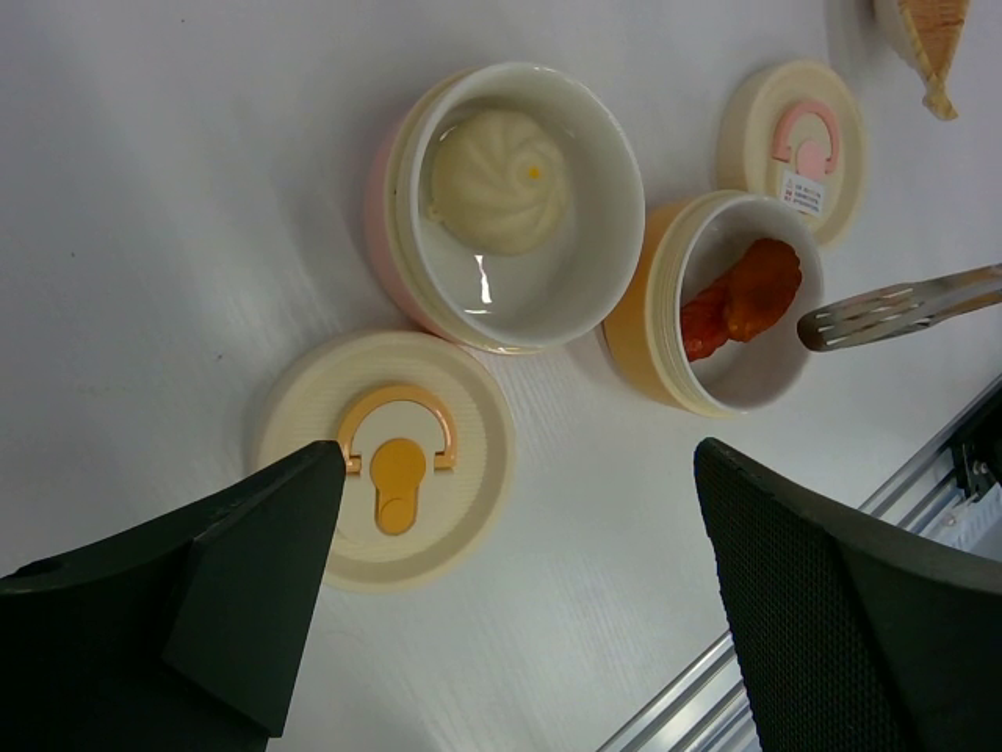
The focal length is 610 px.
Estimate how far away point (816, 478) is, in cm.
43.4
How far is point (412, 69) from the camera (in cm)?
26.3
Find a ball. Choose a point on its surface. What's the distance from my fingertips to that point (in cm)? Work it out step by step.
Where the fingertips would meet: at (512, 456), depth: about 14.9 cm
Ball: at (495, 163), depth: about 23.5 cm
Forward = object depth - fingertip depth = 23.5 - 14.9 = 8.6 cm
Right of the fingertips: about -0.6 cm
Down from the fingertips: about -10.1 cm
Total distance = sqrt(forward^2 + right^2 + down^2) = sqrt(8.6^2 + (-0.6)^2 + (-10.1)^2) = 13.3 cm
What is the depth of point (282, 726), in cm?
11.5
